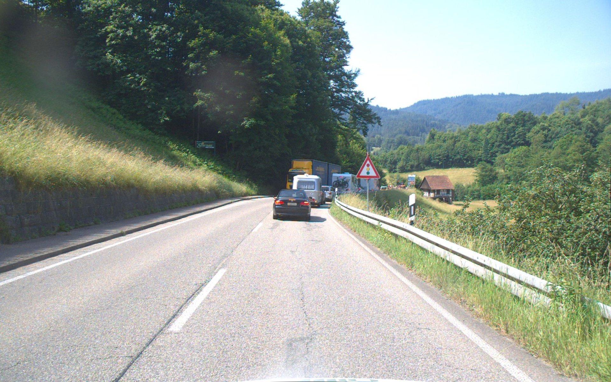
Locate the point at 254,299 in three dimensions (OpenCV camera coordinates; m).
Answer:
(-0.77, 1.46, 7.06)

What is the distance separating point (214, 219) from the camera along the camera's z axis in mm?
23080

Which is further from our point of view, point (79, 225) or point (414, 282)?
point (79, 225)

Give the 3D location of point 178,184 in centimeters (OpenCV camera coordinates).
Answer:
(-755, -18, 2942)

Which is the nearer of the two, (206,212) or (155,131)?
(206,212)

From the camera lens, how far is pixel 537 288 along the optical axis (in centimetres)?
601

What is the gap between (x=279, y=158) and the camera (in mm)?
60111

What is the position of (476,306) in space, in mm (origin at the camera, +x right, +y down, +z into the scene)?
(2114, 1431, 6534)

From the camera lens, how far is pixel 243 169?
60320mm

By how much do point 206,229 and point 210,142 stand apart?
132 feet

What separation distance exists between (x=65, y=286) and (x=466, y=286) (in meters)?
5.93

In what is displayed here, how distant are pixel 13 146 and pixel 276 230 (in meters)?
8.30

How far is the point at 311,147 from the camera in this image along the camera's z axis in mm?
73010

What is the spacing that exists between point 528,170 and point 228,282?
7948 millimetres

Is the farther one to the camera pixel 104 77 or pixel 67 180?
pixel 104 77

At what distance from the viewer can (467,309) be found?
654 cm

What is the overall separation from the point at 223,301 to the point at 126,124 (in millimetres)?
47301

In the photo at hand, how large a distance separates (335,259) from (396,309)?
4.43 m

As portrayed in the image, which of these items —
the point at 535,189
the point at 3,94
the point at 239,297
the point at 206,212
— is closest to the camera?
the point at 239,297

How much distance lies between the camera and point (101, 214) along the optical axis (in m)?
17.9

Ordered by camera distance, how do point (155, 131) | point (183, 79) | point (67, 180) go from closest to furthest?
point (67, 180) < point (155, 131) < point (183, 79)

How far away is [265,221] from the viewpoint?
22477mm

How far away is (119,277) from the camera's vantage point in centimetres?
843
